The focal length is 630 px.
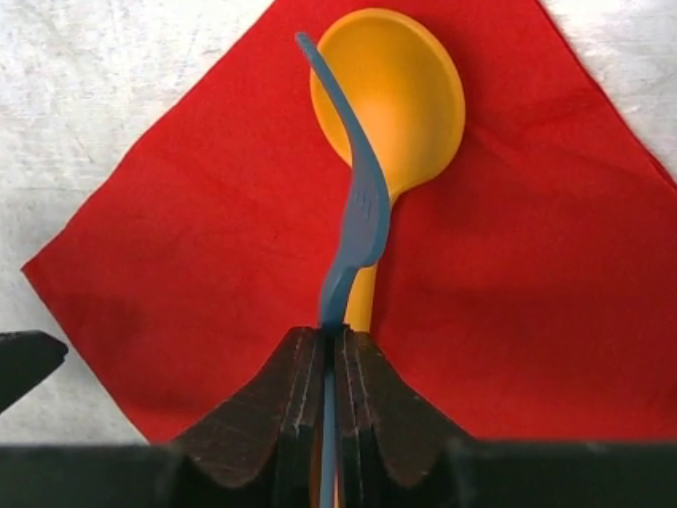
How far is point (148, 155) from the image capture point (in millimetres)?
199

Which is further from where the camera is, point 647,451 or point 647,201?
point 647,201

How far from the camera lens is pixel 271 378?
0.349 ft

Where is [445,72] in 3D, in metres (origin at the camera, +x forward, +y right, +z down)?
(0.143, 0.024, -0.041)

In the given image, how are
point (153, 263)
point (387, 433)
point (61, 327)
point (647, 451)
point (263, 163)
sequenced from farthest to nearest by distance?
point (61, 327), point (153, 263), point (263, 163), point (387, 433), point (647, 451)

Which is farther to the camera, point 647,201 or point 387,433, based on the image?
point 647,201

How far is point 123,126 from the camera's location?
20.4cm

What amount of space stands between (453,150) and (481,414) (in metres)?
0.074

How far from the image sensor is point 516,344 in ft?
0.534

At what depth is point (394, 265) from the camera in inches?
6.77

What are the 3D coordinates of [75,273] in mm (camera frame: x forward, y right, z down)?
(229, -97, 7)

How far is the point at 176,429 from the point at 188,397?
0.67 inches

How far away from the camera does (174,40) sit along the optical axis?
0.613ft

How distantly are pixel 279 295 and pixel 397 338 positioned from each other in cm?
3.9

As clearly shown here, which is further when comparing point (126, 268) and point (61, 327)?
point (61, 327)

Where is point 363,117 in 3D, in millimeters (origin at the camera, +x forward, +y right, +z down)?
(154, 6, -34)

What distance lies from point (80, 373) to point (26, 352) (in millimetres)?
66

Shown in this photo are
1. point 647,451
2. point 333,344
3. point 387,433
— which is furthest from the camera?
point 333,344

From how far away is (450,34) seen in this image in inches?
5.84

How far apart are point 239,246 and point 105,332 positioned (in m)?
0.074

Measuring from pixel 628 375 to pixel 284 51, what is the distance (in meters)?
0.121

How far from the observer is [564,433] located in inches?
6.46

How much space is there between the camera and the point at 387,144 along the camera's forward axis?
154 mm
